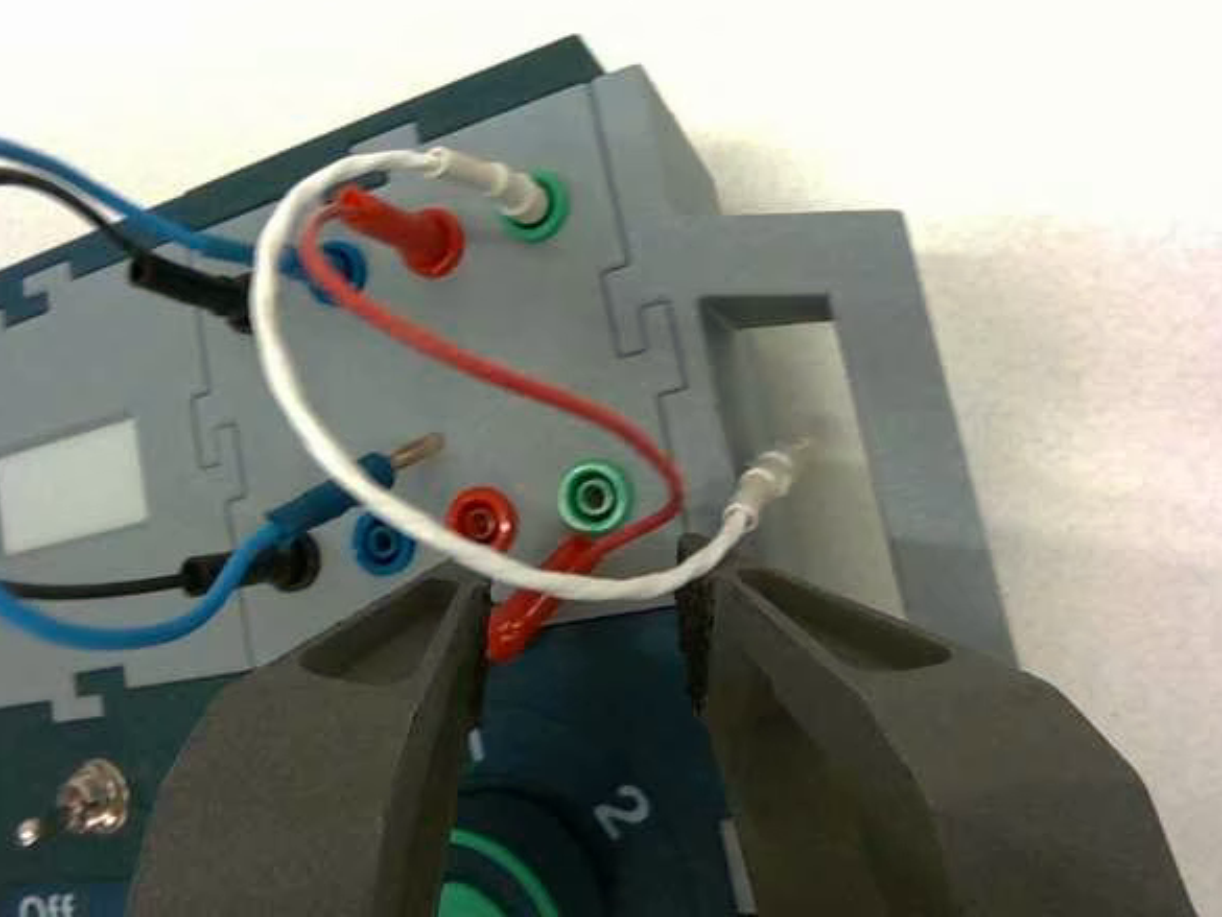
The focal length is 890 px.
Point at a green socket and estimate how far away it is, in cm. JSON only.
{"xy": [596, 491], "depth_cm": 16.1}
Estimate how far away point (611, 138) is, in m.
0.17
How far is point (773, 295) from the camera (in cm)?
15.3
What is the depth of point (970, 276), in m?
0.22
